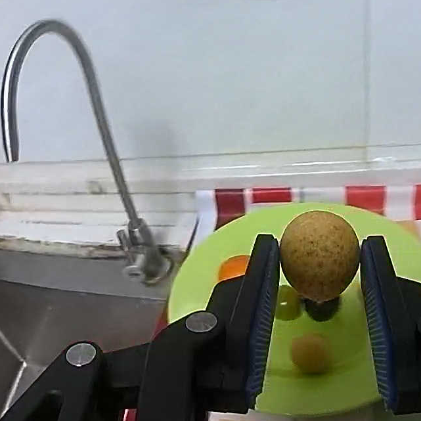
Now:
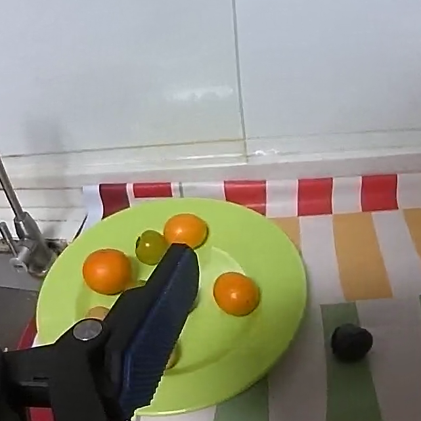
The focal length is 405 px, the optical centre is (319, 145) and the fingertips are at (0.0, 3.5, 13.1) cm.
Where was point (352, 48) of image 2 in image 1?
out of view
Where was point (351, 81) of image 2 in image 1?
out of view
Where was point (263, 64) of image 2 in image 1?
[389, 76]
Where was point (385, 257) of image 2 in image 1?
out of view
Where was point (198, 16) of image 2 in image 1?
[329, 26]
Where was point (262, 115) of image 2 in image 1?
[383, 124]
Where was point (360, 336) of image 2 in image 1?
out of view
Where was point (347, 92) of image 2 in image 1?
out of view
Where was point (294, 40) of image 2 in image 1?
[419, 54]
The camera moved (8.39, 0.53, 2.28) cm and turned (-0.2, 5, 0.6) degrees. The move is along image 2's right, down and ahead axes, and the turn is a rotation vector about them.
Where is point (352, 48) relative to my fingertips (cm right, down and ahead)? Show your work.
In image 1: out of view, so can't triangulate
Depth by eye ≈ 36.3 cm
Right of the camera = (x - centre x) · depth / focal length = (352 - 319) · 36.3 / 405 = 3.0 cm
Down from the camera = (y - centre y) · depth / focal length = (48 - 145) · 36.3 / 405 = -8.7 cm
Offset = (right, down, depth) - fingertips = (3.0, -8.7, 36.3) - (0.0, 3.5, 13.1) = (3.0, -12.2, 23.2) cm
If I closed now, would that point be between the fingertips? no
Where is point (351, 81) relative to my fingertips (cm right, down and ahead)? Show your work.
In image 1: out of view, so can't triangulate
Depth by eye ≈ 37.9 cm
Right of the camera = (x - centre x) · depth / focal length = (351 - 319) · 37.9 / 405 = 3.0 cm
Down from the camera = (y - centre y) · depth / focal length = (81 - 145) · 37.9 / 405 = -6.0 cm
Offset = (right, down, depth) - fingertips = (3.0, -6.0, 37.9) - (0.0, 3.5, 13.1) = (3.0, -9.5, 24.8) cm
If I closed now, would that point be between the fingertips? no
